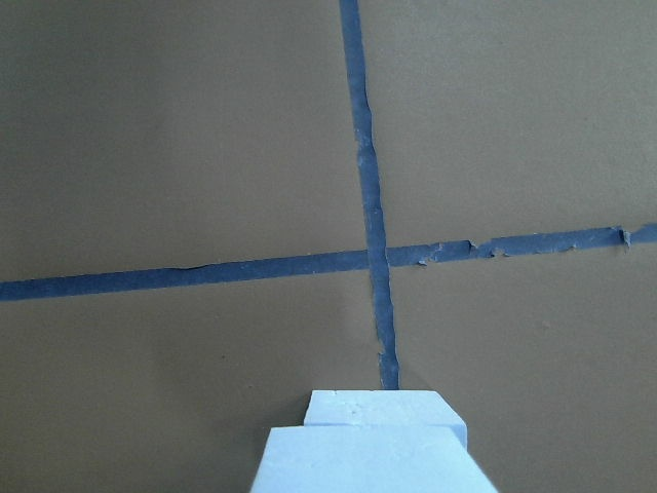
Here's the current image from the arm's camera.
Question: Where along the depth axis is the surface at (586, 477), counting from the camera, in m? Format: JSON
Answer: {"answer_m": 0.236}

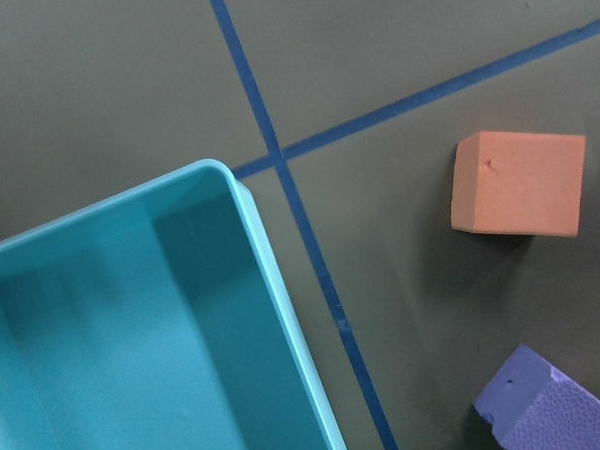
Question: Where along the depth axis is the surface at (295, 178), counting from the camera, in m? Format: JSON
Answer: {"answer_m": 0.357}

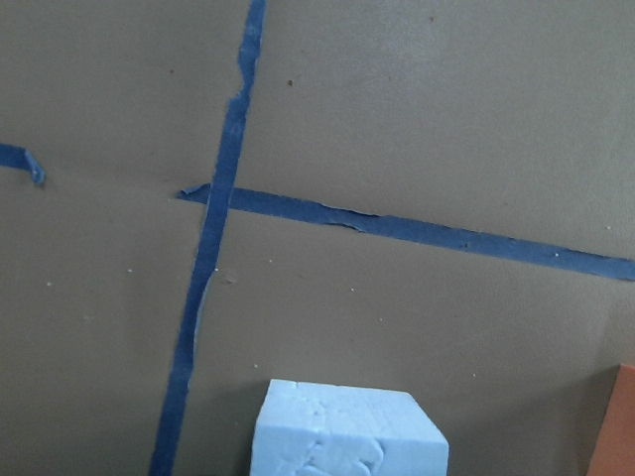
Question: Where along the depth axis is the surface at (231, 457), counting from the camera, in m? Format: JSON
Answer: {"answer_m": 0.198}

